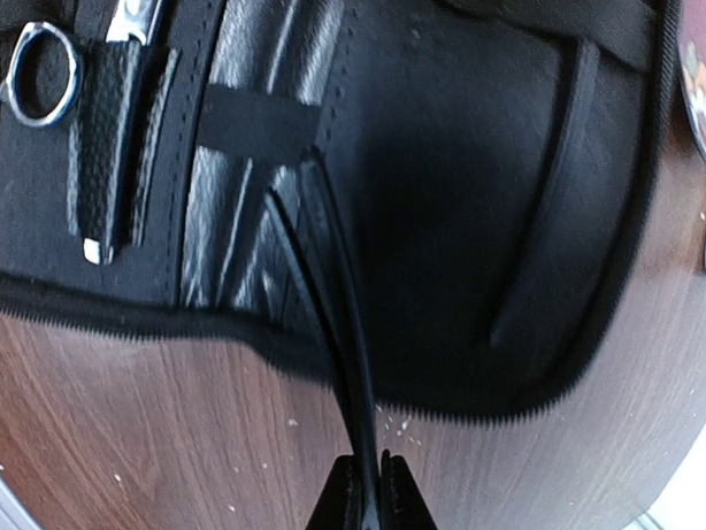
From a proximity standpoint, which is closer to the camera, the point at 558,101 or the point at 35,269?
the point at 35,269

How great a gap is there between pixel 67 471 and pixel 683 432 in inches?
22.88

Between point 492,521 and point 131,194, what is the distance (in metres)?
0.295

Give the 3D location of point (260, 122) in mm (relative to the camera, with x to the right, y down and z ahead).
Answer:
(-24, -37, 95)

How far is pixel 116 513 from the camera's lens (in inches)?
5.53

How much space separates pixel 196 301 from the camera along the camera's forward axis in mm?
110

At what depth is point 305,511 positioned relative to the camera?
168mm

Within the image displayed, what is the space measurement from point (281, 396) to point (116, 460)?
0.266ft

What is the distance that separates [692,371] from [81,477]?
46.1cm

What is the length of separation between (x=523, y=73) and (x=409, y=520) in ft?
0.442

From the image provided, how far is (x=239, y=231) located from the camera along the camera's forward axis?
10.5 centimetres

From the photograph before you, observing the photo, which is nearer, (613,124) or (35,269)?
(35,269)

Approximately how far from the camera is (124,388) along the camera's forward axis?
0.120 meters

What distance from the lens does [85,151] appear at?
83mm

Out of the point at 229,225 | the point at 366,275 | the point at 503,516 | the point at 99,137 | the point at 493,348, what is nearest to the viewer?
the point at 99,137

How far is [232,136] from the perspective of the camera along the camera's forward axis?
9.4 centimetres

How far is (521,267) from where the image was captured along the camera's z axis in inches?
5.70

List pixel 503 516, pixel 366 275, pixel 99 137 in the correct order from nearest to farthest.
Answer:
pixel 99 137, pixel 366 275, pixel 503 516

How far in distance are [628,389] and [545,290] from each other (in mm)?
148

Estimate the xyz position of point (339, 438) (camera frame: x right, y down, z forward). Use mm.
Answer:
(-6, 73, 154)

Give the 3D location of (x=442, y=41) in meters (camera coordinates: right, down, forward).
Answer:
(0.027, -0.068, 0.103)

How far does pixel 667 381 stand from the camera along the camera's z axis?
0.240 meters

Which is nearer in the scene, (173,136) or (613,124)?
(173,136)
